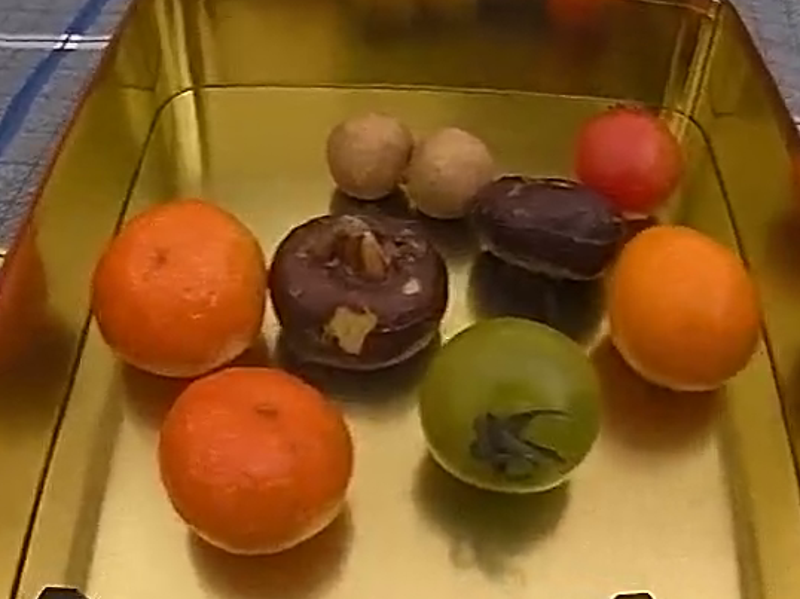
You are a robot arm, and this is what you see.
Is the red fruit at (632,161) found to the left or right of the green fruit at (507,388) in this wrist-cam image?
right
In the robot's view, is the green fruit at (507,388) narrower than 9 cm?
yes
Up or down in the image: which way must the green fruit at (507,388) move to reach the red fruit at (632,161)?
up
